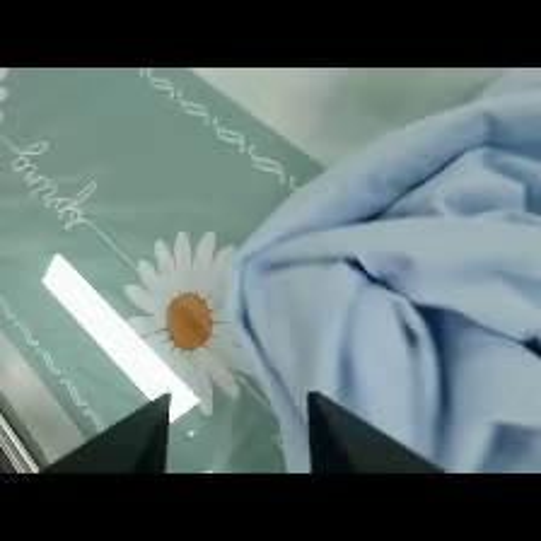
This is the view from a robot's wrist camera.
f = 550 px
Would you say point <167, 348> is behind point <423, 322>, depth-wise, from the camera's view?

Yes

If you measured straight from point <211, 211> to point <150, 329> with a ruler, what would you get, in inches? Number only.

3.9

Report the point-to-point distance between point <385, 305> and point <80, 216>. Answer in inches. Number only.

10.1

